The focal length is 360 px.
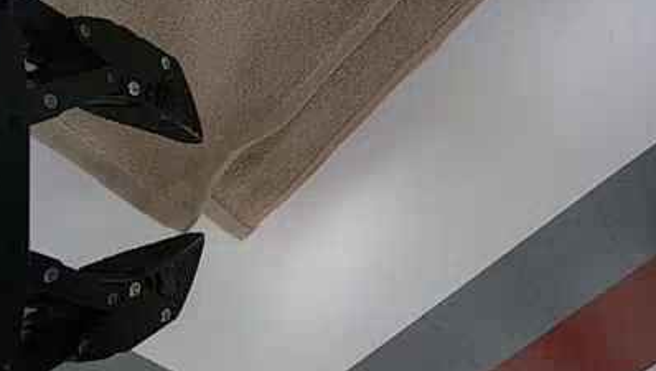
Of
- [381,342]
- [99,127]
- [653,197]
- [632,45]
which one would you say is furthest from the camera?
[653,197]

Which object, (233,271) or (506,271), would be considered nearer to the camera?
(233,271)

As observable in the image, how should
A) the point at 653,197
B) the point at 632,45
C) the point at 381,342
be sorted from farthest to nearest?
the point at 653,197, the point at 381,342, the point at 632,45

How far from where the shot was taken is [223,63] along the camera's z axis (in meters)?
0.229

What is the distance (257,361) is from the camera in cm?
35.2

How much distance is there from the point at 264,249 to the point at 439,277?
6.71 inches

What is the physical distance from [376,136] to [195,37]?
0.466 ft

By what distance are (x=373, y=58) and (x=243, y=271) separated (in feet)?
0.658

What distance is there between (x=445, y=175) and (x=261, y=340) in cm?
23.0

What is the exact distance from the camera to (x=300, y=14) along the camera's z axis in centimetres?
22.3

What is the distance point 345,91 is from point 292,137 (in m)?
0.050

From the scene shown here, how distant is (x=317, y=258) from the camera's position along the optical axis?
0.313 meters

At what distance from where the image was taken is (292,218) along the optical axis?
0.962 ft

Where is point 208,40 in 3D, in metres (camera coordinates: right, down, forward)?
(-0.074, -0.090, 0.222)

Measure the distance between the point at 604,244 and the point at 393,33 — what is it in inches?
70.67

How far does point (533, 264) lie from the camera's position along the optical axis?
1529 mm

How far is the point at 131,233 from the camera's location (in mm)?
277

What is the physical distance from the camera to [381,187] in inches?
11.59

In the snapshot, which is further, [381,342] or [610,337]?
[610,337]

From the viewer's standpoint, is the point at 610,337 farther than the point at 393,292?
Yes

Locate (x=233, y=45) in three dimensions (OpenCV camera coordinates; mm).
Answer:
(-60, -89, 225)

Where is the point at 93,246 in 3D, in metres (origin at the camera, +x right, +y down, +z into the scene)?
(-0.182, 0.047, 0.275)

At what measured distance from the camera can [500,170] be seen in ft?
1.003
